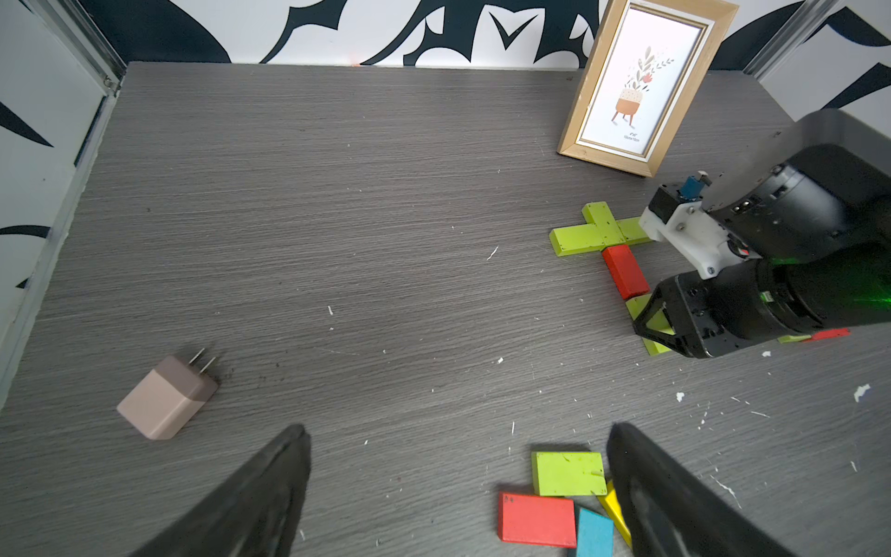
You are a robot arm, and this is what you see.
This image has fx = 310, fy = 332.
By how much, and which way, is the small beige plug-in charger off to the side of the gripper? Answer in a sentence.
Seen from the wrist camera, the small beige plug-in charger is offset from the fingertips by 21.8 centimeters to the left.

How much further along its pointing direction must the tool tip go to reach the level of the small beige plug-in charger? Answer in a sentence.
The approach-axis offset between the TCP and the small beige plug-in charger is 11.5 centimeters.

